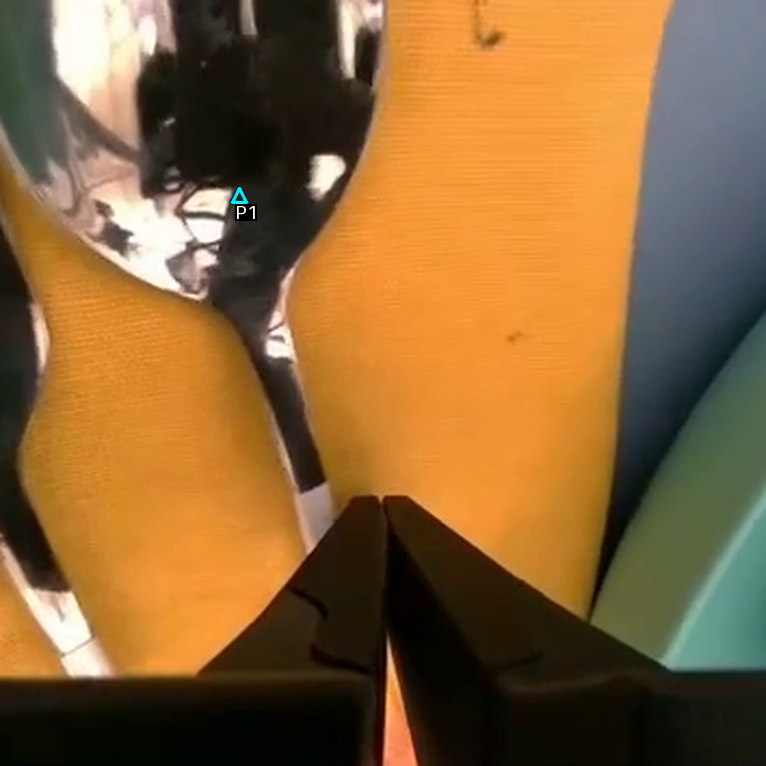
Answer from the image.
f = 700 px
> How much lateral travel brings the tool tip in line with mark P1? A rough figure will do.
Left: 2 centimetres
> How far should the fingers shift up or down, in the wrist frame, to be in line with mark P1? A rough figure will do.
Up: 5 centimetres
